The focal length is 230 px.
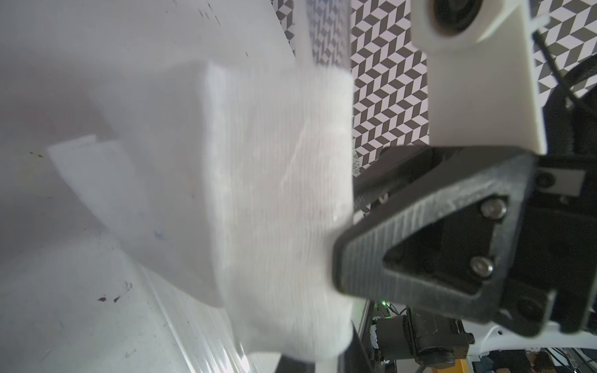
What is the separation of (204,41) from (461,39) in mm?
305

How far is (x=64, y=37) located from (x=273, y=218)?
0.733 ft

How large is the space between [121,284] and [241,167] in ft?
0.469

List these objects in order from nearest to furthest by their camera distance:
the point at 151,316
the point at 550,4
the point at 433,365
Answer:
the point at 151,316 → the point at 433,365 → the point at 550,4

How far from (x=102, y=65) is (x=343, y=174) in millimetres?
225

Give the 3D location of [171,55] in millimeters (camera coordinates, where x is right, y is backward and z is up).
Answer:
(-132, -249, 127)

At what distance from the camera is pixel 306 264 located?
0.062m

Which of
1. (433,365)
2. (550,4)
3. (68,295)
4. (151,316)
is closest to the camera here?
(68,295)

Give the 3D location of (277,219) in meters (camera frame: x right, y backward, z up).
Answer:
(-0.005, -0.061, -0.009)

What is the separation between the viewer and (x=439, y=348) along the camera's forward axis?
0.984 ft

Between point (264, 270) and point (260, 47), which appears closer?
point (264, 270)

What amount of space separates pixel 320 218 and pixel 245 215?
2.1 cm

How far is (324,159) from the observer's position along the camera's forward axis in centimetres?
6.0

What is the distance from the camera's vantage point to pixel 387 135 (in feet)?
1.854

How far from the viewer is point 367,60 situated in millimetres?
544

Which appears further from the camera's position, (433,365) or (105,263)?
(433,365)

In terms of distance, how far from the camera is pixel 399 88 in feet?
1.737

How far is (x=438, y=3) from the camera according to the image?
0.092 meters

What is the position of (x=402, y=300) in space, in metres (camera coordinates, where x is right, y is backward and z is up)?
(0.033, -0.068, -0.034)

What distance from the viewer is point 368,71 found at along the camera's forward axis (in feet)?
1.798

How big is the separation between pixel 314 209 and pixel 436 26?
0.311ft

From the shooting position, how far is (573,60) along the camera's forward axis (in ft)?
1.300

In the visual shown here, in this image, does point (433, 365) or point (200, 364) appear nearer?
point (200, 364)
